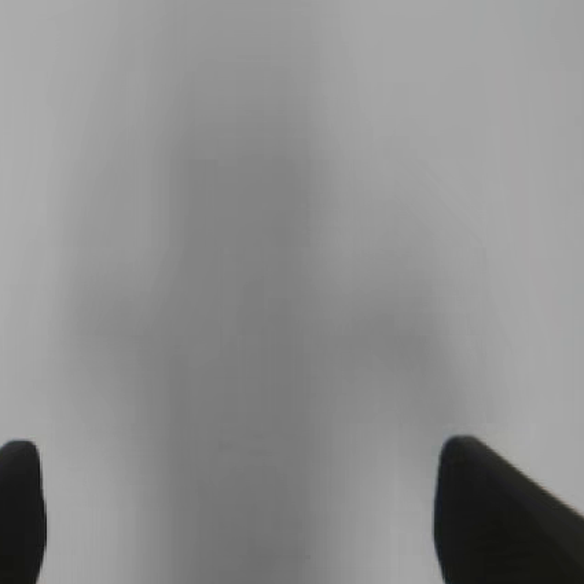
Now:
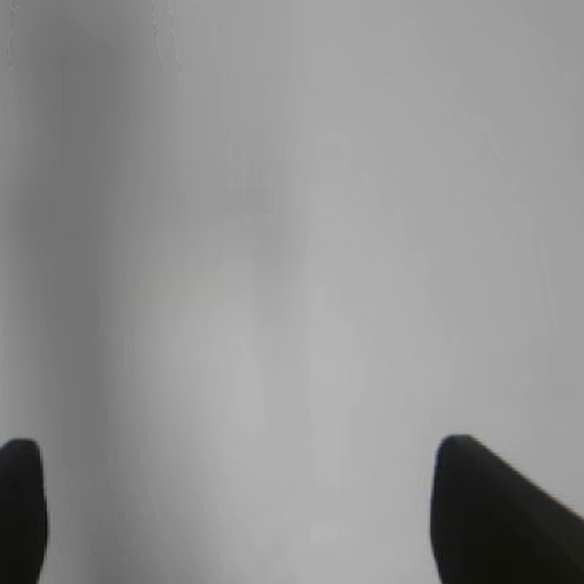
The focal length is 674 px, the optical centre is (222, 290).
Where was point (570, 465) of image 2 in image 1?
out of view
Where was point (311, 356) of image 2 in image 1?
out of view
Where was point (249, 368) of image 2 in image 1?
out of view
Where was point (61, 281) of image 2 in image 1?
out of view
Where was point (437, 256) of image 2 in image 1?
out of view
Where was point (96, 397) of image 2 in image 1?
out of view
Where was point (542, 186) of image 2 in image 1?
out of view
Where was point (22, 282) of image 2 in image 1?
out of view
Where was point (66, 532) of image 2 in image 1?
out of view
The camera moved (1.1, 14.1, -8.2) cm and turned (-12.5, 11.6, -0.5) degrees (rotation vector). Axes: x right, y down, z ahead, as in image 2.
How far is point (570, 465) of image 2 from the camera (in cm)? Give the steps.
Match in image 1: out of view, so can't triangulate
Depth by eye ≈ 32.8 cm
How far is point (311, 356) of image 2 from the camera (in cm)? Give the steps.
Match in image 1: out of view, so can't triangulate
Depth by eye ≈ 33.1 cm
